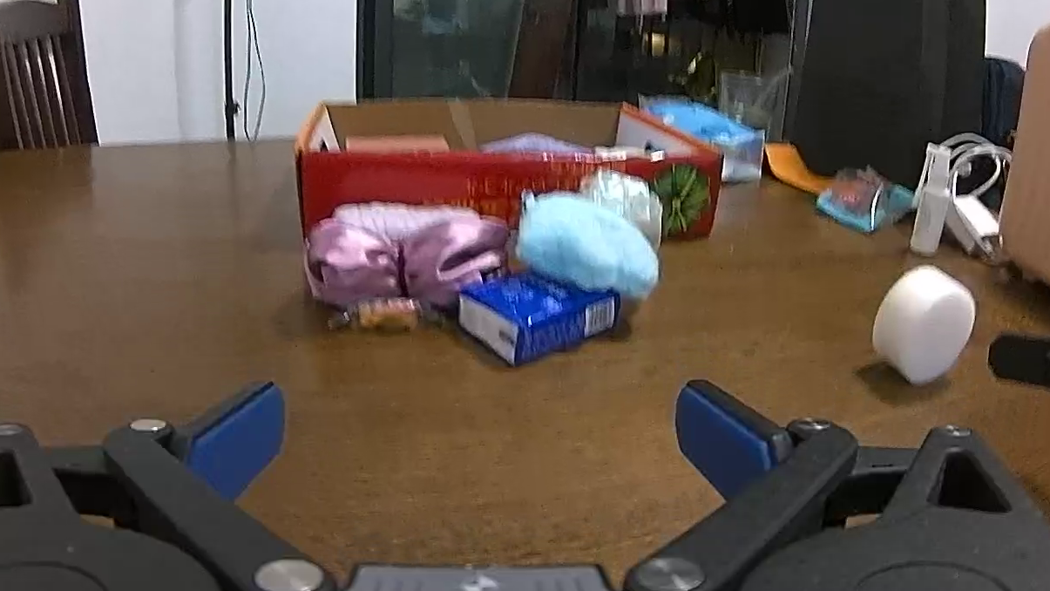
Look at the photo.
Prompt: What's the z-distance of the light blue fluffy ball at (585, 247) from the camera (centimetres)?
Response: 33.4 cm

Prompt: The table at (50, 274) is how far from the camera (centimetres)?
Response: 38.7 cm

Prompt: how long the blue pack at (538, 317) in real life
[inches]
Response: 3.4 in

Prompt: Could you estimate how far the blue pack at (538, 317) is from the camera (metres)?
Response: 0.317 m

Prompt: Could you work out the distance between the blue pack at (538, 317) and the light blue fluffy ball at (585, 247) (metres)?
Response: 0.046 m

